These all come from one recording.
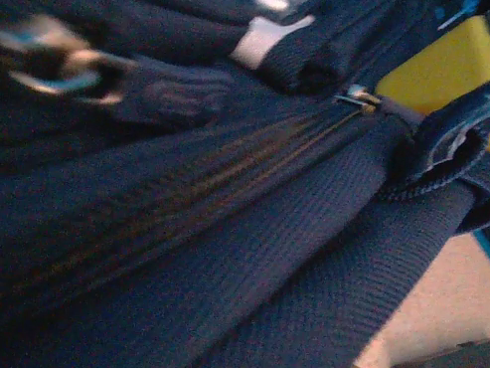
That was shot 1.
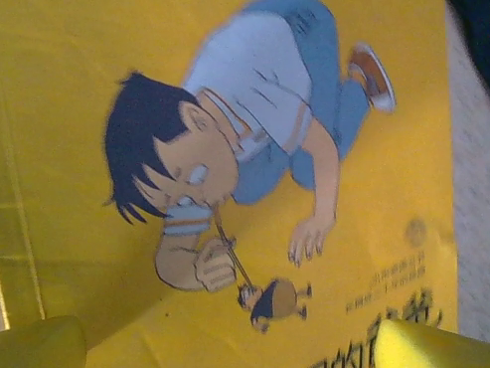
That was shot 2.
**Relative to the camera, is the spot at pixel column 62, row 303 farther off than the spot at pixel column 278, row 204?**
no

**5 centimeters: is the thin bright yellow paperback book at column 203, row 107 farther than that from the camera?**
yes

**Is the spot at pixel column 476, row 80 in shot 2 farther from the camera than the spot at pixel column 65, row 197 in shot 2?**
yes

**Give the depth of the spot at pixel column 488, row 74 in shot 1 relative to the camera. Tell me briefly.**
Its depth is about 11.7 centimeters.

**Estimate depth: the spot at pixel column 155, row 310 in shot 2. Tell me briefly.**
Approximately 9.8 centimeters.

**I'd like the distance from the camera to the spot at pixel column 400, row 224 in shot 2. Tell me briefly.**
Depth: 14.8 centimeters.

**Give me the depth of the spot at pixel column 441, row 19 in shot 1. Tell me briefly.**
That's 51.2 centimeters.

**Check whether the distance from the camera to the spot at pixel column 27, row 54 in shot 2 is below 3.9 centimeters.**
no

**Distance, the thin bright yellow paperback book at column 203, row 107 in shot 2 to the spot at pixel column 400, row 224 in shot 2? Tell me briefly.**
It's about 9.0 centimeters.

